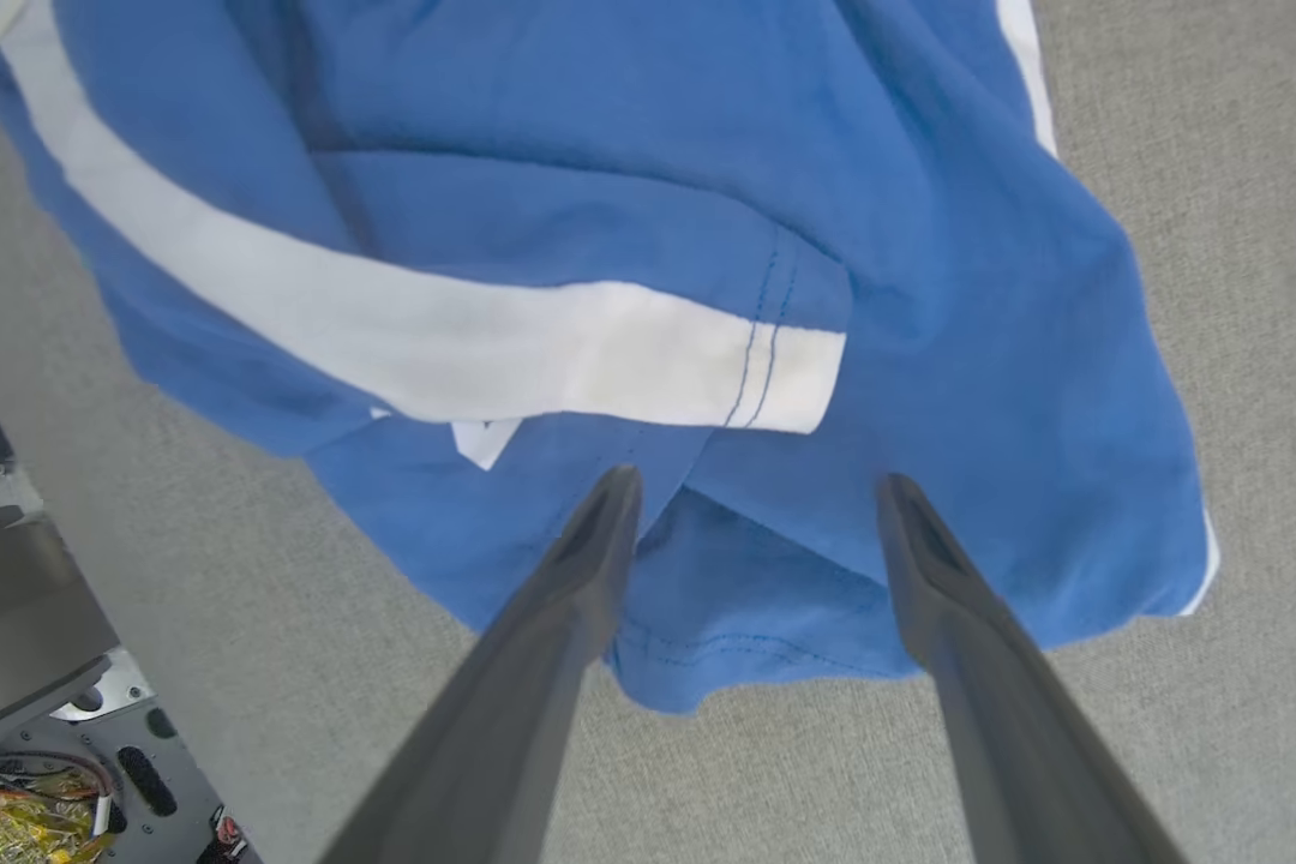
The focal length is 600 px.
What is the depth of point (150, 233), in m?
0.089
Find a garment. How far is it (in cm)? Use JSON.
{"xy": [513, 244], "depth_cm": 10.4}
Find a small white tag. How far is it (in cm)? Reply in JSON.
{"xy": [480, 439], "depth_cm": 12.2}
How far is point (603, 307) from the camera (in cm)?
11.0
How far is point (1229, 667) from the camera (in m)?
0.186
